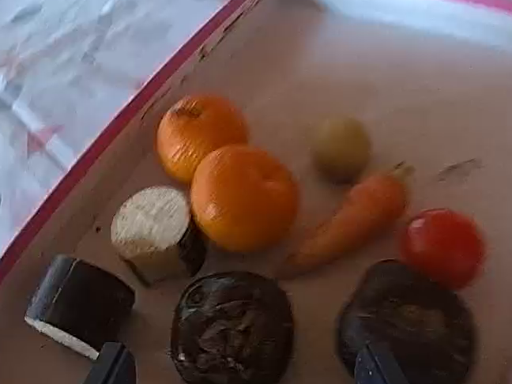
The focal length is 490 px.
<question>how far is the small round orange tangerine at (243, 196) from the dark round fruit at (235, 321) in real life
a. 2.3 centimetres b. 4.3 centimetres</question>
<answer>b.</answer>
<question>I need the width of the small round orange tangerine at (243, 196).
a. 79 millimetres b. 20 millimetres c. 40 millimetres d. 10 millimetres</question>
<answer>c.</answer>
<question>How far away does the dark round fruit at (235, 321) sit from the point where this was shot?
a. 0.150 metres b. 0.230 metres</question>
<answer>a.</answer>
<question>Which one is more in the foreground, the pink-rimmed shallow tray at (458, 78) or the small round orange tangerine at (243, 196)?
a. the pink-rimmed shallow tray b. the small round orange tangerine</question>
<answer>b.</answer>
